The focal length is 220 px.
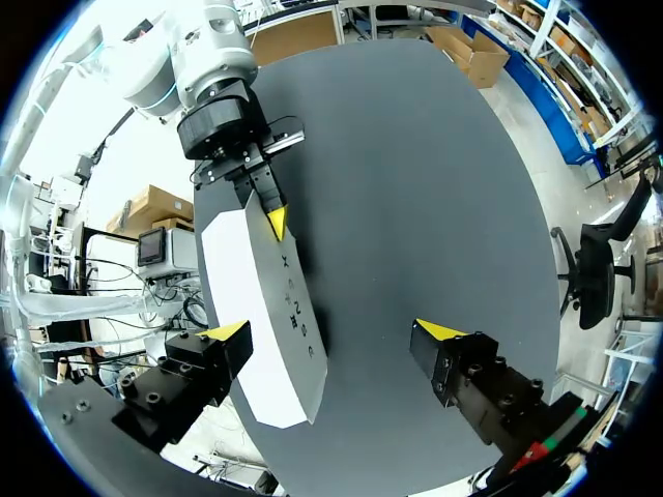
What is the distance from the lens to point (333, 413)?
29.6 centimetres

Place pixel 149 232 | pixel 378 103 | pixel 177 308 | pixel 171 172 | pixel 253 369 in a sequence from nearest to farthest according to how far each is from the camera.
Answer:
pixel 253 369 < pixel 378 103 < pixel 149 232 < pixel 177 308 < pixel 171 172

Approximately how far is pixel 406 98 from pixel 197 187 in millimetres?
416

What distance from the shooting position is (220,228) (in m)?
0.162

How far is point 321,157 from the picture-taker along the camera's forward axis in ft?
1.173

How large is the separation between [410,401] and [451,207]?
1.078 feet

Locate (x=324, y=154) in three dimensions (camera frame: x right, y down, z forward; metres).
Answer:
(-0.016, -0.165, 0.358)

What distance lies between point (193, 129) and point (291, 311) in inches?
7.38

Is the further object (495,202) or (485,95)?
(485,95)

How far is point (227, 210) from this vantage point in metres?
0.371

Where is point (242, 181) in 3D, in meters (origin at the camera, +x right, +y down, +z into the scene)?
(-0.098, -0.073, 0.213)

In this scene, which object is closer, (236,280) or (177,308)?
(236,280)

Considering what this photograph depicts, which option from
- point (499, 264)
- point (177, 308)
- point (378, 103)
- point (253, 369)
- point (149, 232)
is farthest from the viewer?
point (177, 308)

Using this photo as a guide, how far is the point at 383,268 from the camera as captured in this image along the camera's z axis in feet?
1.046

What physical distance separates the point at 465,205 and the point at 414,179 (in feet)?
0.321

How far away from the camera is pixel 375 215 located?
0.331 metres

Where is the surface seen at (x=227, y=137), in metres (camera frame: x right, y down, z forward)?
(-0.089, -0.094, 0.150)

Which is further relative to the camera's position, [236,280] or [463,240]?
[463,240]

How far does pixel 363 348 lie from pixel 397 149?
0.333 m

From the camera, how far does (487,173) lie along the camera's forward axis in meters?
0.313

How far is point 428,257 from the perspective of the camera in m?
0.311

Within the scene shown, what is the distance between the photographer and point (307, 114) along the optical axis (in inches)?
14.86

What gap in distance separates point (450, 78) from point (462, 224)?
0.386 meters
